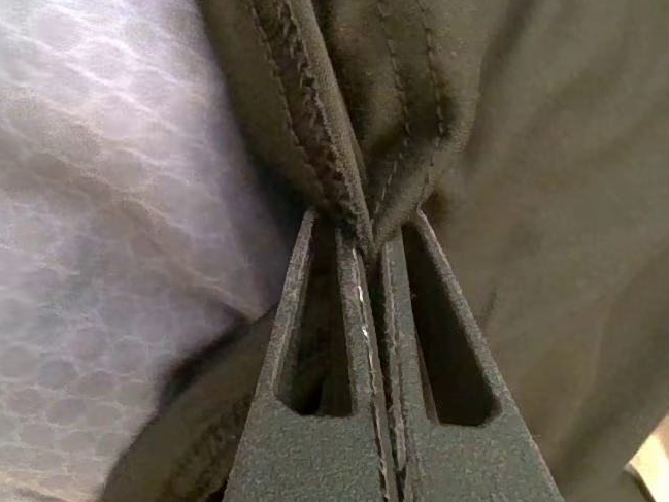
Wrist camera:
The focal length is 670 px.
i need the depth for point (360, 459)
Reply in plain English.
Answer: Depth: 7.9 cm.
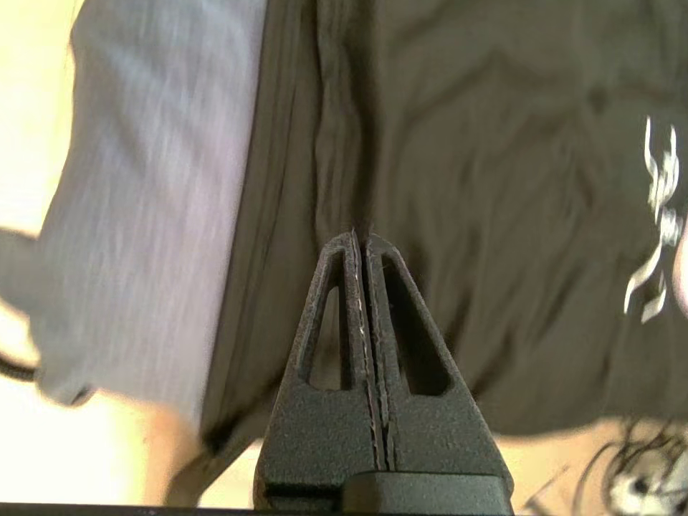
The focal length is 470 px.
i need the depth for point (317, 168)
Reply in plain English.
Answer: Depth: 25.5 cm.
